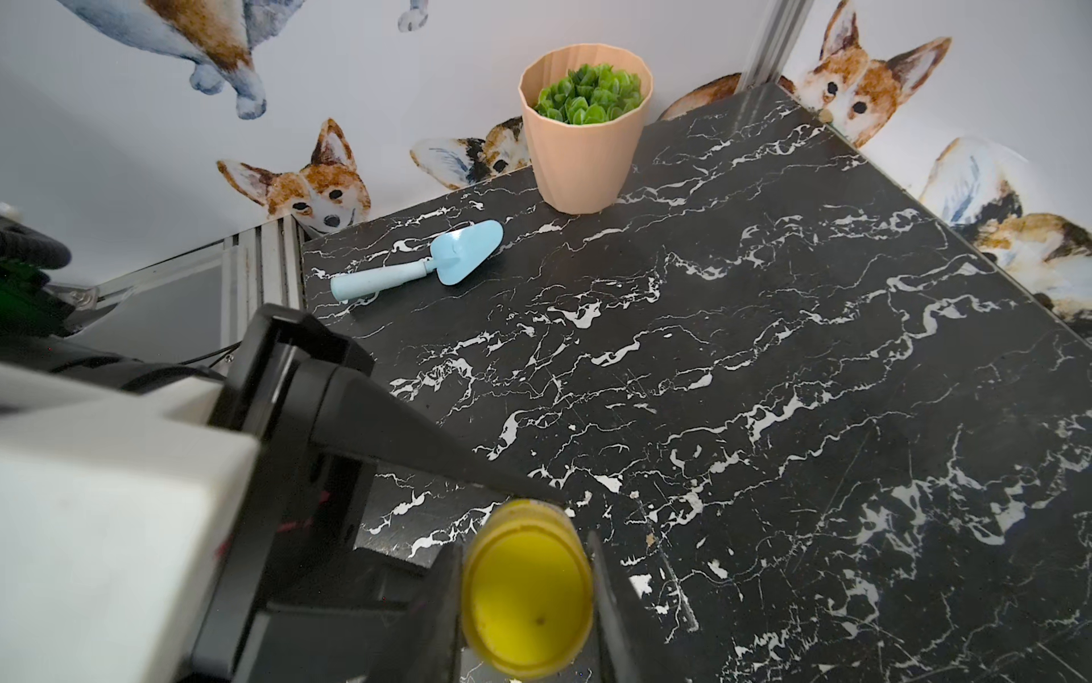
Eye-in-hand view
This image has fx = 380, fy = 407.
- the green succulent @ (597, 93) overall length: 10 cm
- the yellow lid @ (525, 567) camera distance: 9 cm
